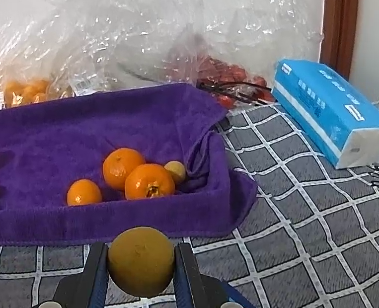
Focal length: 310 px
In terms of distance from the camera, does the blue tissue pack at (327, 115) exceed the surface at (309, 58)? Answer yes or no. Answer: no
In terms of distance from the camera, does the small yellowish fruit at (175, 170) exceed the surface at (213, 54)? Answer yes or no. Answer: no
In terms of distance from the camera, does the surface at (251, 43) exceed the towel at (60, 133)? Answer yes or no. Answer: yes
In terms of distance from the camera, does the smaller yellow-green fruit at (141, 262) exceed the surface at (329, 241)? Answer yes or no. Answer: no
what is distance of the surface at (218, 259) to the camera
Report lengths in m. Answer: 0.229 m
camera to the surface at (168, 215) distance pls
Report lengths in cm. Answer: 23.8 cm
